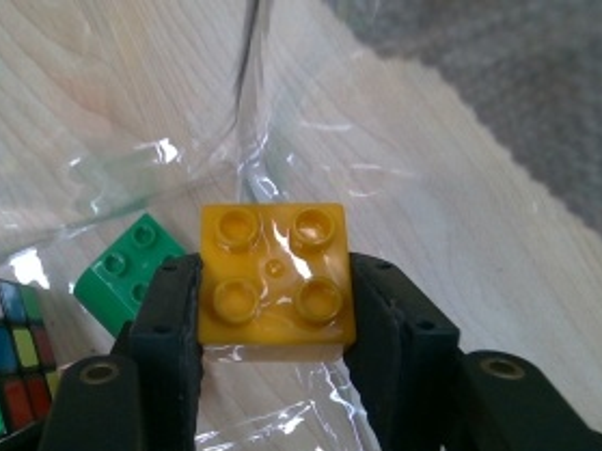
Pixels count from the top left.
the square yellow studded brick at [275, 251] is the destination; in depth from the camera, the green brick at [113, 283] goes closer
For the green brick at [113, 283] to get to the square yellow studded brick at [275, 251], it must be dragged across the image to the right.
